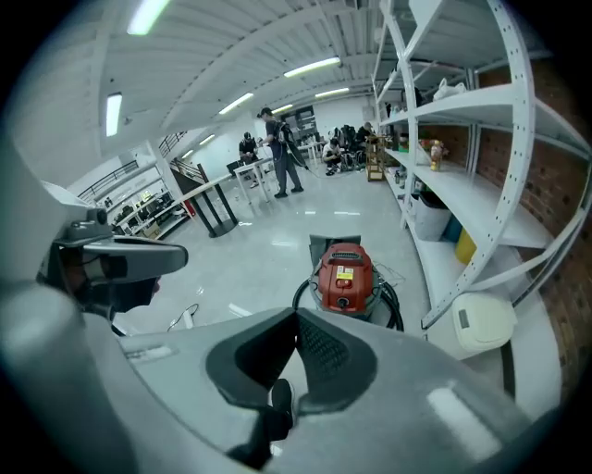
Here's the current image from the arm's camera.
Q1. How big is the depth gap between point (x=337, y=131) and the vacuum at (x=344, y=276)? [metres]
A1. Close to 3.56 metres.

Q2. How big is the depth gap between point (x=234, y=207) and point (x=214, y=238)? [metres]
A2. Close to 0.93 metres.

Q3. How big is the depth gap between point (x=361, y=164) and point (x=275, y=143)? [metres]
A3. Close to 0.97 metres.

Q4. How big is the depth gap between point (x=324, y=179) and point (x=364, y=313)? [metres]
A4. Close to 2.52 metres.

